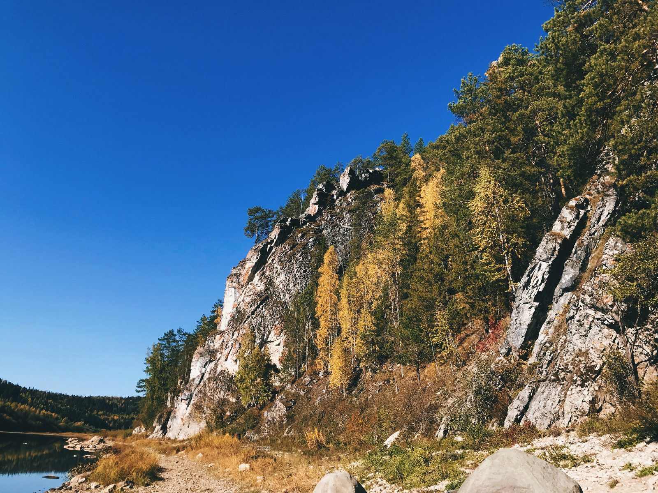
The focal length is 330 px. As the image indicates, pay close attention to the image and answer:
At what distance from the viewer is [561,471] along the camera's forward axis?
6.75 m

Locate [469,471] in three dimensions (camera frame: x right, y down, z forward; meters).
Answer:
(5.94, 9.48, 13.77)

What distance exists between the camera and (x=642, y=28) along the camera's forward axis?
58.3ft

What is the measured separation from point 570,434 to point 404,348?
17817mm

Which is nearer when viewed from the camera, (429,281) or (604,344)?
(604,344)

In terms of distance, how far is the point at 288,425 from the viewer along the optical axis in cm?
4247

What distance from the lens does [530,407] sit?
17.6m

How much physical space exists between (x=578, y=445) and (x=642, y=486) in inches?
182

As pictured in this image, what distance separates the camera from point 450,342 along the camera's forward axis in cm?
2878

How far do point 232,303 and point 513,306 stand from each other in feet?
217

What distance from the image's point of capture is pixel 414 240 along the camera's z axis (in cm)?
4162

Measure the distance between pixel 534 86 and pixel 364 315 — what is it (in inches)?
1134

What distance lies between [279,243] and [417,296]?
49713 mm

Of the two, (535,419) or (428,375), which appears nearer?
(535,419)

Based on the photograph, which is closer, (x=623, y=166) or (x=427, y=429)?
(x=623, y=166)

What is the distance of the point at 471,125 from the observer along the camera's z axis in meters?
32.0

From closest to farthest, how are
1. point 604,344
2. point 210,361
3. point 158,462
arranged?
point 604,344, point 158,462, point 210,361

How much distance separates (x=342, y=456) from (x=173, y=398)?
6624 cm

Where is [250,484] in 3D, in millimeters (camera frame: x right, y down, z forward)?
(-4786, 14459, 19828)

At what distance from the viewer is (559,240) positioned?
70.6 ft

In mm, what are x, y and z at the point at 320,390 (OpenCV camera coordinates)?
(-1156, 19715, 44750)

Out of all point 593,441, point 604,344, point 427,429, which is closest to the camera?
point 593,441

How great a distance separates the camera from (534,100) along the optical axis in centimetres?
2712
